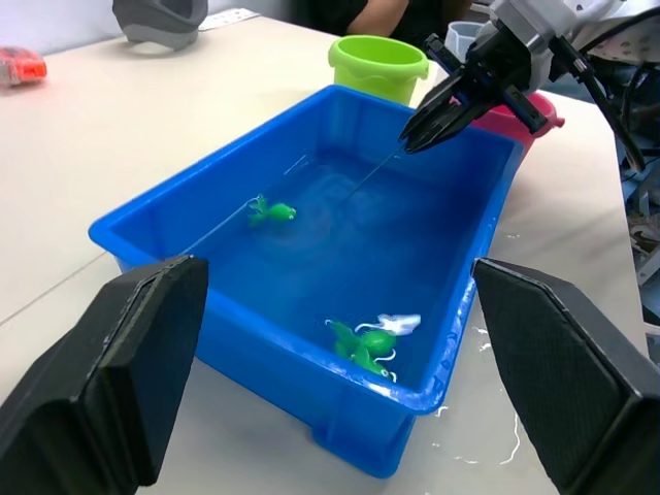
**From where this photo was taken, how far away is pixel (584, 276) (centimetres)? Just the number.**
33.7

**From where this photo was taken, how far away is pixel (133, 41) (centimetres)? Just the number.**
64.9

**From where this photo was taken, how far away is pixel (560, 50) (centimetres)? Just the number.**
26.1

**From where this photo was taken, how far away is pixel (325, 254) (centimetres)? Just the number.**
29.8

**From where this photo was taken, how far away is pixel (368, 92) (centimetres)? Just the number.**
43.4

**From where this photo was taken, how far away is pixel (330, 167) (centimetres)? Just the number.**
39.8

